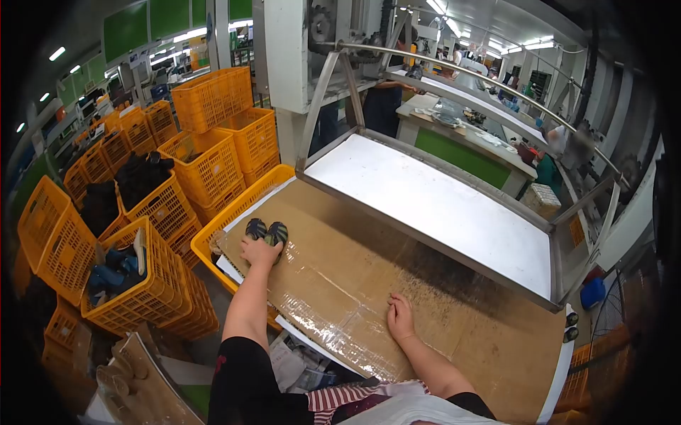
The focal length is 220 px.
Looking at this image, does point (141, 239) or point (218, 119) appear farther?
point (218, 119)

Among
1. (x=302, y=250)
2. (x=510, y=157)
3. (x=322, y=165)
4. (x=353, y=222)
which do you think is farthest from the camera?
(x=510, y=157)

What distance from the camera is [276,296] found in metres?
0.56

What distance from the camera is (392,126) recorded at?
183.1 cm

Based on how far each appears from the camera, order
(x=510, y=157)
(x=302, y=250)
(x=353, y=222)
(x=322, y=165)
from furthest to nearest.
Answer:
(x=510, y=157), (x=353, y=222), (x=302, y=250), (x=322, y=165)

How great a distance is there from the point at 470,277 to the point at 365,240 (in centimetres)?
38.2

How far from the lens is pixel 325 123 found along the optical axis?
2.12m

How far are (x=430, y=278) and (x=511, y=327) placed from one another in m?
0.37

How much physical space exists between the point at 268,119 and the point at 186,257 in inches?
51.77

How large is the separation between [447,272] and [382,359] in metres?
0.34

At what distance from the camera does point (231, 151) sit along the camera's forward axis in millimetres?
1449

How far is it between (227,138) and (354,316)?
139.4 cm

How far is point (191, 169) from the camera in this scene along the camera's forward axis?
1.20 meters

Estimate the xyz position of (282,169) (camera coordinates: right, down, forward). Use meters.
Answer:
(-0.280, -0.198, 1.067)

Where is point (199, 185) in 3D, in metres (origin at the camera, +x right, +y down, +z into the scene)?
(-0.973, -0.165, 1.299)

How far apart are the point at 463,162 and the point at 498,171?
357 mm

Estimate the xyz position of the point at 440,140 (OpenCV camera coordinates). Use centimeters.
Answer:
(88.3, -59.6, 167.6)

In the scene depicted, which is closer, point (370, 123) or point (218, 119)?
point (218, 119)

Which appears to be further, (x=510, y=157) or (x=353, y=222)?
(x=510, y=157)

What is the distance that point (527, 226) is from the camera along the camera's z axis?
45.7 cm

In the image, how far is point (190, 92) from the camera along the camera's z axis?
112.6 centimetres

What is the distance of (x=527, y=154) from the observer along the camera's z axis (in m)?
1.43

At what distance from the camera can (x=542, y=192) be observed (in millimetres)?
1275
